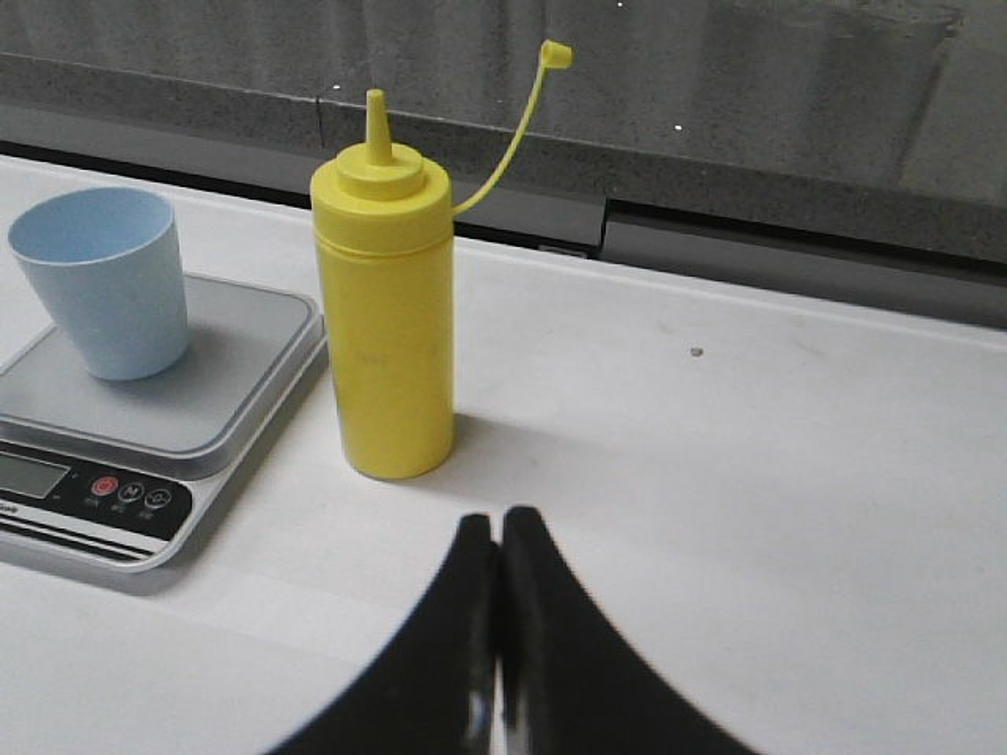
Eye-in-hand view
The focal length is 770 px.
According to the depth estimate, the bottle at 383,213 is 320 mm from the camera.
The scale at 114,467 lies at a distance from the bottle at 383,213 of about 197 mm.
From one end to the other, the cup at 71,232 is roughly 98 mm.
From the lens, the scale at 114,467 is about 389 mm away.
